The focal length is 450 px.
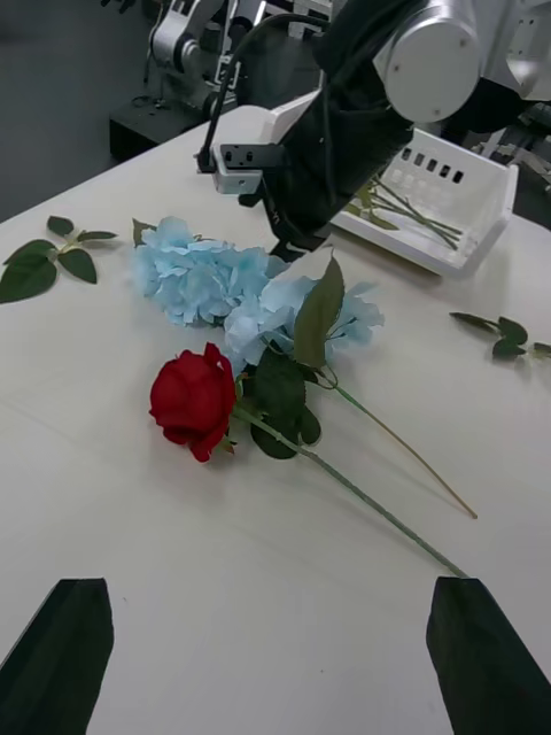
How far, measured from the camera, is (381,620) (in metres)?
0.33

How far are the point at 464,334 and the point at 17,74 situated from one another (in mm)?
3177

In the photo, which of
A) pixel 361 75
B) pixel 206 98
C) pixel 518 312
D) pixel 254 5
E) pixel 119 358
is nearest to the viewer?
pixel 361 75

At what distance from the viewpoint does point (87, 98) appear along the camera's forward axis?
8.659 feet

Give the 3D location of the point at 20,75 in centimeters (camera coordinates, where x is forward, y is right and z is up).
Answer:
(262.6, -149.2, 173.0)

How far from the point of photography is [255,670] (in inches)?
11.33

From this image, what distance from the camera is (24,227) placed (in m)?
0.53

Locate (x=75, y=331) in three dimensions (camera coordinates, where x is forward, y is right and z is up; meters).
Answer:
(0.441, -0.194, 0.036)

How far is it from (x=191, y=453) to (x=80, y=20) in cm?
450.9

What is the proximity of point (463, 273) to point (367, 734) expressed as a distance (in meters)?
0.56

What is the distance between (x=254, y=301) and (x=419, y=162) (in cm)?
58.1

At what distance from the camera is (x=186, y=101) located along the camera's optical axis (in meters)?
2.09

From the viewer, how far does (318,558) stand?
1.139 ft

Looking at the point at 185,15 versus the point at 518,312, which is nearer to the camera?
the point at 518,312

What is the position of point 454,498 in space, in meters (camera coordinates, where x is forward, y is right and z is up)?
(0.415, 0.168, -0.121)

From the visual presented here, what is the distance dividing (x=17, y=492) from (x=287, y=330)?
0.24 metres

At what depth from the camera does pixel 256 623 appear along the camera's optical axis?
307 millimetres

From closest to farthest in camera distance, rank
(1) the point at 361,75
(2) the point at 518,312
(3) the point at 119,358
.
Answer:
1. (1) the point at 361,75
2. (3) the point at 119,358
3. (2) the point at 518,312

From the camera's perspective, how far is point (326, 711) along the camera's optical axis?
28.2cm

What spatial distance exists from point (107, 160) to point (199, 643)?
7.908 ft

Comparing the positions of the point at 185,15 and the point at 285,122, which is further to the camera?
the point at 185,15

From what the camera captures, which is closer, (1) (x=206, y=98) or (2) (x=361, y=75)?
(2) (x=361, y=75)

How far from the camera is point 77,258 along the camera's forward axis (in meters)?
0.50
